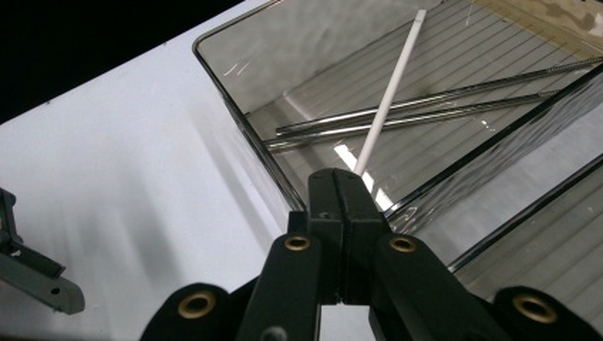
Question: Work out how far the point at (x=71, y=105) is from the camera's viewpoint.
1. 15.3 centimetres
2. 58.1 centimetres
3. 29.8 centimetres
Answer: 3

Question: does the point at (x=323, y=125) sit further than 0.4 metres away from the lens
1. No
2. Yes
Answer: 1

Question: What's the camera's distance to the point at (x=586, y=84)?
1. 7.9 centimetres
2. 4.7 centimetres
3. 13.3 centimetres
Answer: 3

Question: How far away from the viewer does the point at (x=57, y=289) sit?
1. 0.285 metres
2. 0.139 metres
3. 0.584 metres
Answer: 2

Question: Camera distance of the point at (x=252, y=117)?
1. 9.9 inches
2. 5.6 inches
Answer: 1

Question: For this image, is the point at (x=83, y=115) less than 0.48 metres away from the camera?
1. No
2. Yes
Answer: 2

